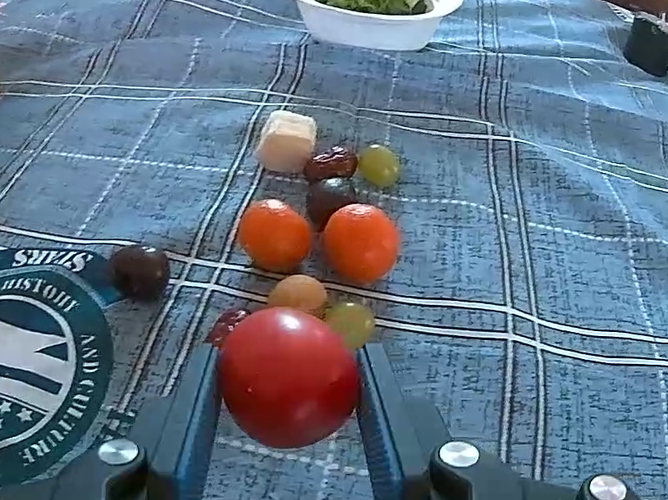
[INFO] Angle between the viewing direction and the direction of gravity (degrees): 41 degrees
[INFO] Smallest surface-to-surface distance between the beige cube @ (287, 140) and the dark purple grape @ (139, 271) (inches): 3.4 inches
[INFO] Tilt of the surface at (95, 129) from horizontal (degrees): 0 degrees
